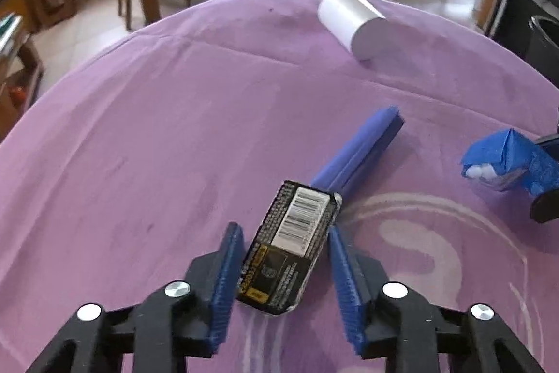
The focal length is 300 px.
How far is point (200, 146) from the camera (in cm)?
17.3
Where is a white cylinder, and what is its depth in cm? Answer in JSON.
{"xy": [353, 29], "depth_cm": 20.9}
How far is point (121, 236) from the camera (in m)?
0.136
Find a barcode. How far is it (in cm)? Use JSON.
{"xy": [301, 219], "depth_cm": 12.7}
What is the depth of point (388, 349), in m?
0.066
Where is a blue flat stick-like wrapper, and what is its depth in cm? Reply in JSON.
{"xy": [360, 152], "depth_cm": 15.6}
